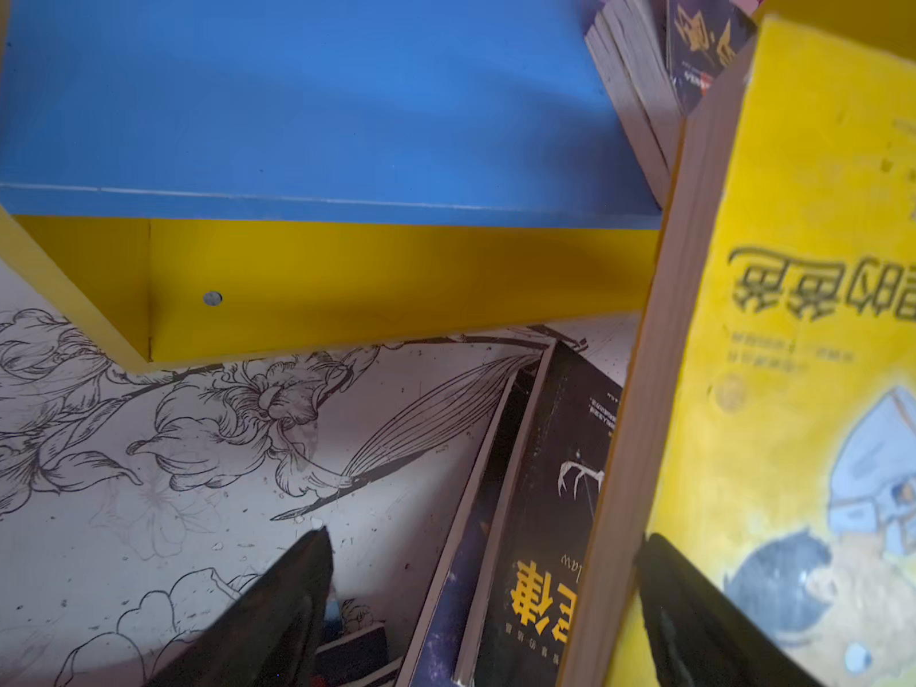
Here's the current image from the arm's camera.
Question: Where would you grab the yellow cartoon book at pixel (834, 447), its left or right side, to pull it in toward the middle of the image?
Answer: Left.

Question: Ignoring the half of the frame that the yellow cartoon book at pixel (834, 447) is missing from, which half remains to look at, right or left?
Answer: Right.

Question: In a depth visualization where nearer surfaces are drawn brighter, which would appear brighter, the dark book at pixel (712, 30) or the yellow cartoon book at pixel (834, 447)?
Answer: The yellow cartoon book.

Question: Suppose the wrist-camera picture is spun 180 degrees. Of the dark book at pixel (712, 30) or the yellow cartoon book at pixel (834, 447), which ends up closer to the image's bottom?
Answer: The dark book.

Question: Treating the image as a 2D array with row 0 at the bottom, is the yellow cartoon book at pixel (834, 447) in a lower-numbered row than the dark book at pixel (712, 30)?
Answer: Yes.

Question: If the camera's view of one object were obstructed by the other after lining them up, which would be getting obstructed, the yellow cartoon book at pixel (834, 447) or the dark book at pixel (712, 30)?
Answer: The dark book.

